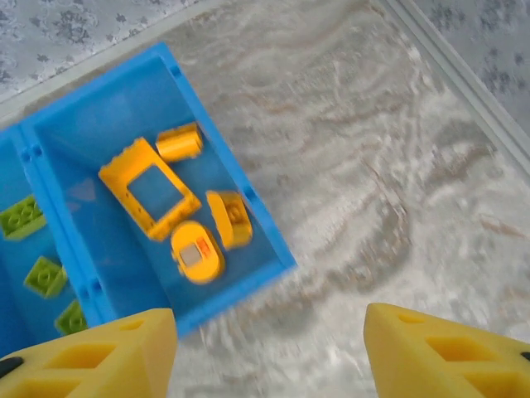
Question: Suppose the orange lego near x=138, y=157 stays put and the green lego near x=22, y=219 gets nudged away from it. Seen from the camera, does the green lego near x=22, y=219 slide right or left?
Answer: left

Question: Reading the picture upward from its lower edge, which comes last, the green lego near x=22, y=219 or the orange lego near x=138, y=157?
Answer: the orange lego

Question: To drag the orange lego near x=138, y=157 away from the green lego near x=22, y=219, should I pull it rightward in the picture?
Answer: yes

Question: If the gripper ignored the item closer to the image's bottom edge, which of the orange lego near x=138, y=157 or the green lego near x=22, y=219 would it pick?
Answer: the orange lego

